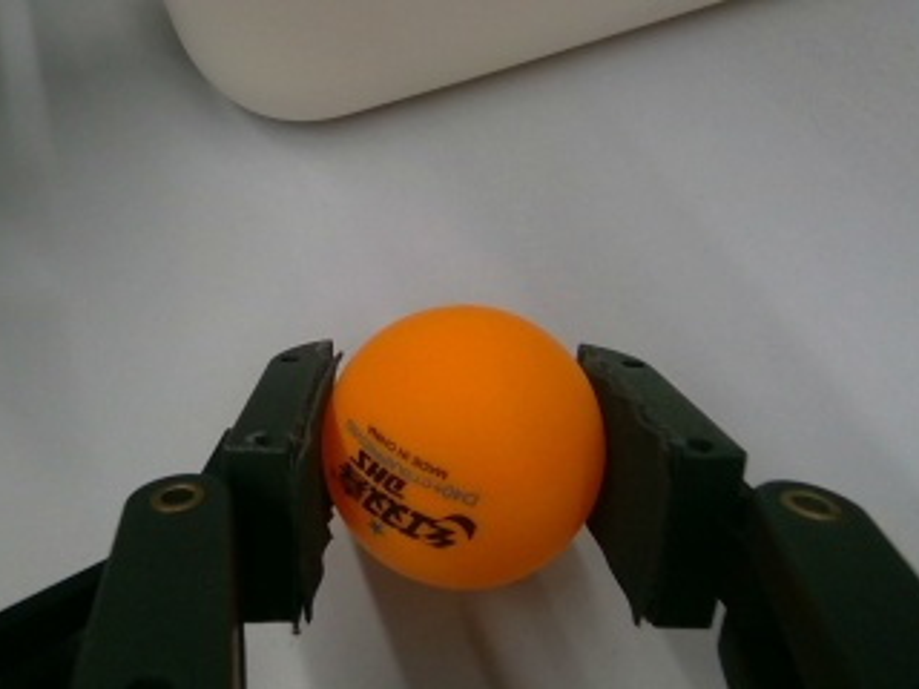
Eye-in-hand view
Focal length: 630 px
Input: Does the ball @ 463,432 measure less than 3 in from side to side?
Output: Yep
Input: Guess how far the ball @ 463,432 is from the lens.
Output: 6.2 cm
